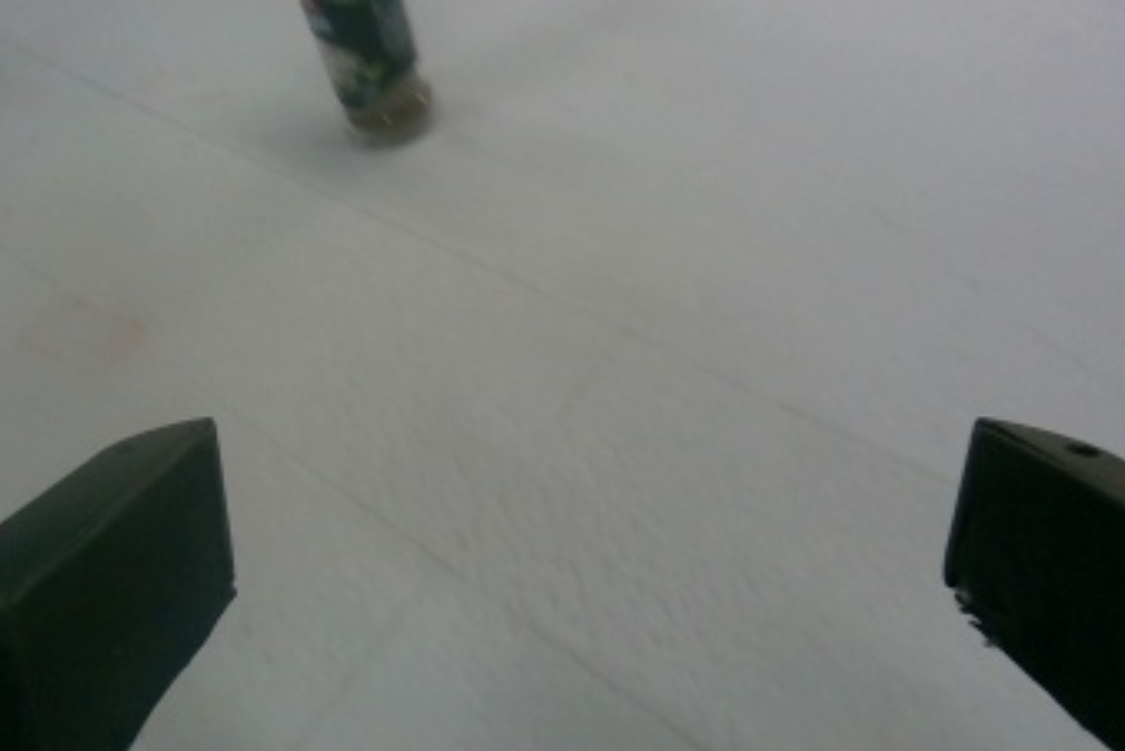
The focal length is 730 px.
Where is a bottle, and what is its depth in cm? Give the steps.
Location: (398, 111)
Edges: (330, 77), (416, 49)
Size in the image = sqrt((416 - 330)^2 + (77 - 49)^2) = 90 px
True size: about 3.4 cm
Distance from the camera = focal length * true size / size in the image = 730 * 3.4 / 90 = 27.6 cm
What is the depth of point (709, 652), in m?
0.176
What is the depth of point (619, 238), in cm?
25.4
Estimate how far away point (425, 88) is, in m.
0.294
